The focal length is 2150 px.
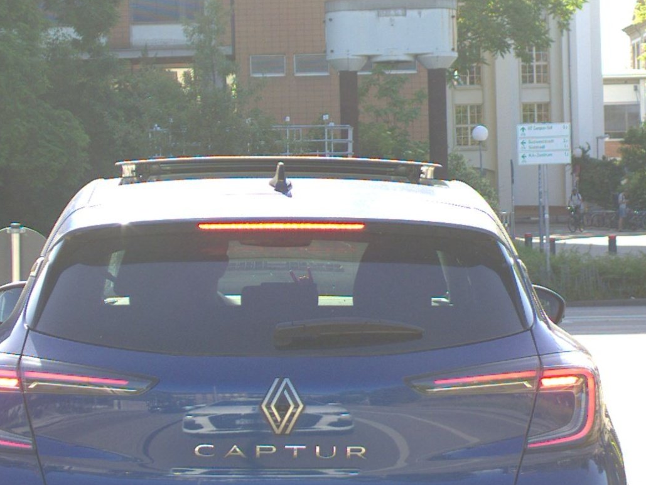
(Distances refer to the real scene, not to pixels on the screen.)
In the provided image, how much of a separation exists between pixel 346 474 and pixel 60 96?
5026cm

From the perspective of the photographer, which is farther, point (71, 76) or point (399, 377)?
point (71, 76)

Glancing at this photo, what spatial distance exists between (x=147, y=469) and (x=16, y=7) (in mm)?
49331

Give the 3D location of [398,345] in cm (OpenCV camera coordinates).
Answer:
(17, 24, 495)

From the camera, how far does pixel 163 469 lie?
4.90 m

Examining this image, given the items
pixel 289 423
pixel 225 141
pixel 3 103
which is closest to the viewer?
pixel 289 423

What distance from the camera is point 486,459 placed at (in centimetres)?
492

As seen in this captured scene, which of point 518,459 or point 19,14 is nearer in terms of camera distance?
point 518,459

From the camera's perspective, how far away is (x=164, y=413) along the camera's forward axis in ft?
16.0

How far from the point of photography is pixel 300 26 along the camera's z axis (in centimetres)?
7943

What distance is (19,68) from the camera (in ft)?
172

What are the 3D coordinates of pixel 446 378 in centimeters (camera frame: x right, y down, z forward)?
(28, 31, 490)

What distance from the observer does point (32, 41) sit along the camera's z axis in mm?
53180

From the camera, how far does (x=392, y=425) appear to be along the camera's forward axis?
4.86 metres

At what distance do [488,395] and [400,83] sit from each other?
205 ft

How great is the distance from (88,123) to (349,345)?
164ft

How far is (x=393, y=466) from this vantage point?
16.0 ft

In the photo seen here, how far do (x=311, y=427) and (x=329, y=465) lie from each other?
0.13m

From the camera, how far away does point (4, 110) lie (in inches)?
2492

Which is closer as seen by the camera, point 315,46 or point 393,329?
point 393,329

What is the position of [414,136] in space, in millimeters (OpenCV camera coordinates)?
(2875, -3296, 67480)

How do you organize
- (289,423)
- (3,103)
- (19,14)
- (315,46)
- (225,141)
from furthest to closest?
1. (315,46)
2. (3,103)
3. (19,14)
4. (225,141)
5. (289,423)

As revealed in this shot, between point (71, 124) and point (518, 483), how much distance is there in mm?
49897
